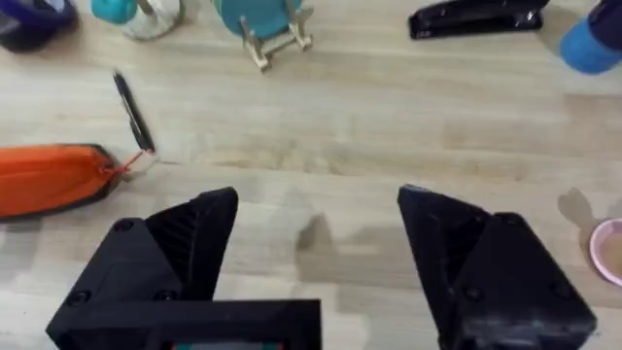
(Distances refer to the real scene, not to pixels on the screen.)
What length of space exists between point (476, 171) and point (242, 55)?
0.358m

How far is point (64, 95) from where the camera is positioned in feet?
1.673

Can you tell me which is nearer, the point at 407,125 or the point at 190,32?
the point at 407,125

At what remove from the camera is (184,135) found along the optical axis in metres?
0.486

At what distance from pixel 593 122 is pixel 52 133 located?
732 mm

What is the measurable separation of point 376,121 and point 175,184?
281 millimetres

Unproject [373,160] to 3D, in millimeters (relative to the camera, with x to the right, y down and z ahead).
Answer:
(76, -12, 466)

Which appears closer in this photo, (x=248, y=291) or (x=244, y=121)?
(x=248, y=291)

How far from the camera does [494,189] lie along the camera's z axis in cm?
45.0

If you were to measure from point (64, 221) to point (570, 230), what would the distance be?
0.640 m

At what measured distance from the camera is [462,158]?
461 mm

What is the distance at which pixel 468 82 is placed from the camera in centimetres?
48.8

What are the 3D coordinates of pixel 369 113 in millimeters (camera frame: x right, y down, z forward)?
(74, -77, 483)

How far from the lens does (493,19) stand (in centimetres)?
49.7

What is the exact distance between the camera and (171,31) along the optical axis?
528 millimetres

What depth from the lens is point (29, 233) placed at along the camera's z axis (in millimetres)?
463

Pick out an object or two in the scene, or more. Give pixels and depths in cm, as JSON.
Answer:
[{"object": "pen", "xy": [133, 111], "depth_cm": 49.2}, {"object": "black stapler", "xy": [477, 17], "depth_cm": 48.2}]
